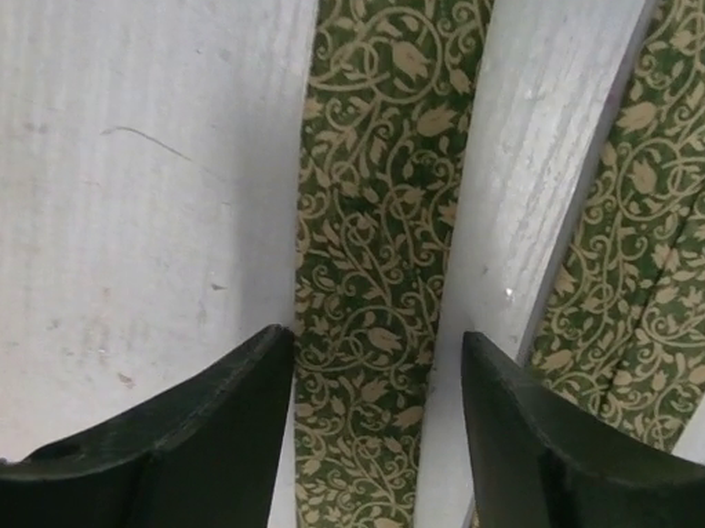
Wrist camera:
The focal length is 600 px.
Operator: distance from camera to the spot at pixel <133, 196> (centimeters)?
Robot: 14.3 cm
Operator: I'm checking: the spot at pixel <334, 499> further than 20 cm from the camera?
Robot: No
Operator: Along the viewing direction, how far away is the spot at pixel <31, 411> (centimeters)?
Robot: 16.7 cm
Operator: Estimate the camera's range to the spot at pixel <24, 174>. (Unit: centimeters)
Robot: 14.3 cm
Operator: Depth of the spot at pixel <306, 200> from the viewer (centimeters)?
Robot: 13.7 cm
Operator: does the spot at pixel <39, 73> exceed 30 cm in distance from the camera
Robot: No
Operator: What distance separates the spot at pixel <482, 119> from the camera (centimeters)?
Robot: 12.9 cm
